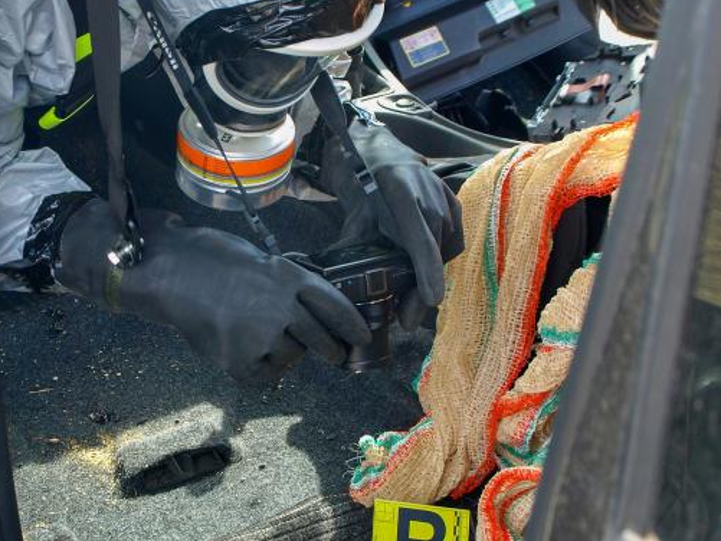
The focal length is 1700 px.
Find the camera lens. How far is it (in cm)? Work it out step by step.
Position in the image: (379, 337)
Edges: (363, 371), (386, 297)
Size in the image = √((386 − 363)² + (371 − 297)²) = 77 px
Physical size ≈ 7.1 cm
Depth = focal length × physical size / size in the image = 1700 × 7.1 / 77 = 156.8 cm
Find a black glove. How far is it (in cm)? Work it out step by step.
Position in the image: (212, 292)
Edges: (62, 238), (361, 344)
Size in the image = √((361 − 62)² + (344 − 238)²) = 317 px
Physical size ≈ 27.9 cm
Depth = focal length × physical size / size in the image = 1700 × 27.9 / 317 = 149.6 cm
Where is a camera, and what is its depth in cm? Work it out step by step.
Position in the image: (366, 291)
Edges: (351, 245), (386, 364)
Size in the image = √((386 − 351)² + (364 − 245)²) = 124 px
Physical size ≈ 11.3 cm
Depth = focal length × physical size / size in the image = 1700 × 11.3 / 124 = 154.9 cm
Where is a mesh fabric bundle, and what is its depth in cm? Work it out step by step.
Position in the image: (494, 328)
Edges: (428, 501), (569, 135)
Size in the image = √((569 − 428)² + (501 − 135)²) = 392 px
Physical size ≈ 37.0 cm
Depth = focal length × physical size / size in the image = 1700 × 37.0 / 392 = 160.5 cm
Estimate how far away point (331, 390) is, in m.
1.844
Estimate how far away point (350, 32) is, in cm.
150.9
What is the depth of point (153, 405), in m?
1.817
